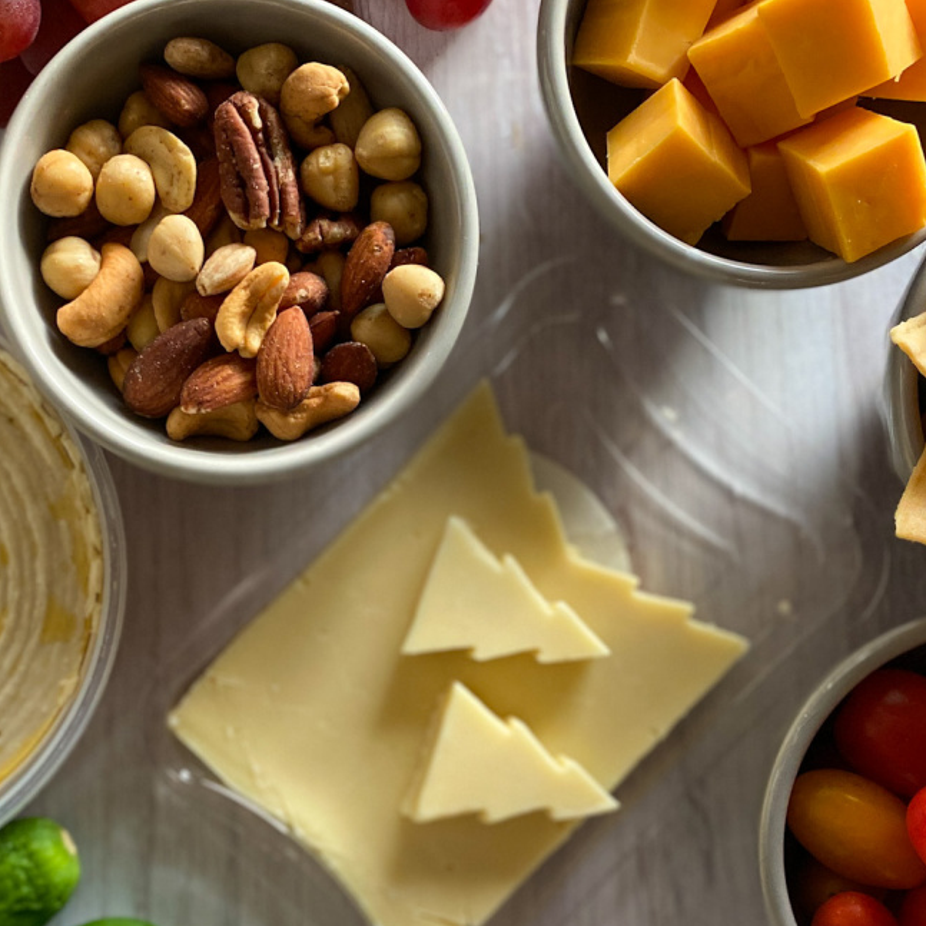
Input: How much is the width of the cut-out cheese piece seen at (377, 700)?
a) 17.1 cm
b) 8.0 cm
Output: b
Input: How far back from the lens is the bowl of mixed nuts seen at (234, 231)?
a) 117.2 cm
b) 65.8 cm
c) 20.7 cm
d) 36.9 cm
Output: d
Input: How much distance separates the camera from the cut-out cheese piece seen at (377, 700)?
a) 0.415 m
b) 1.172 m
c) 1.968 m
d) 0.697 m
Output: a
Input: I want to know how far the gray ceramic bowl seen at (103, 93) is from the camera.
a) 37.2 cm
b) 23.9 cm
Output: a
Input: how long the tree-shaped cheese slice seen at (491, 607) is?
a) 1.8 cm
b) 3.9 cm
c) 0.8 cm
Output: b
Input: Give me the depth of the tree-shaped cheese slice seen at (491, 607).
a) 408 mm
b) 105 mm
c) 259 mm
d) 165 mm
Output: a
